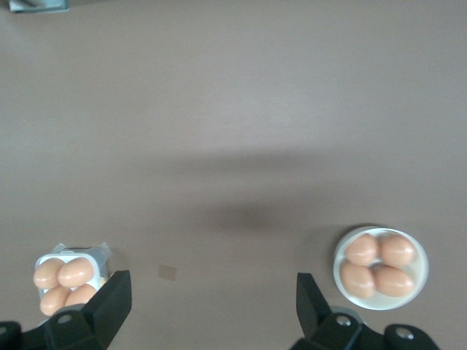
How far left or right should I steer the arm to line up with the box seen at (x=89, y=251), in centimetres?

Left 22.1 centimetres.

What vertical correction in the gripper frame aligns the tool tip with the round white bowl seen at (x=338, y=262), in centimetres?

Down 9.0 centimetres.

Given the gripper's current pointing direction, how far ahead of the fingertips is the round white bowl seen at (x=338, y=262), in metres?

About 0.224 metres.

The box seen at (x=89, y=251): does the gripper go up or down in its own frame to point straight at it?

Down.

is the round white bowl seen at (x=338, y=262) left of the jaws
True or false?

False.

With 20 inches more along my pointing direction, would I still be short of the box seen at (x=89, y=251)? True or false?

False.

